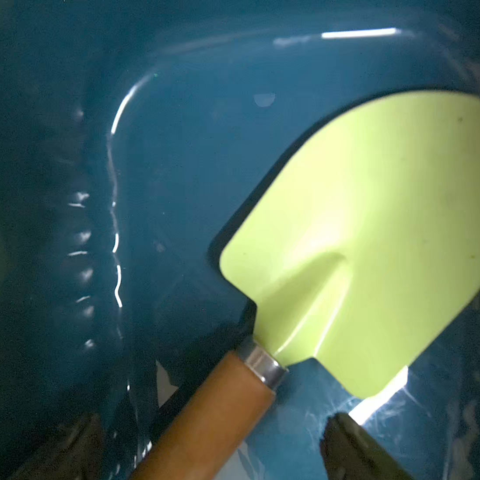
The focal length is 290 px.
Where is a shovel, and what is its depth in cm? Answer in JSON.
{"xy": [360, 254], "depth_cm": 10.1}
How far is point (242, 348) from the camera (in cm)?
10.5
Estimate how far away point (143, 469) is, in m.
0.102
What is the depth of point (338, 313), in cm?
10.4
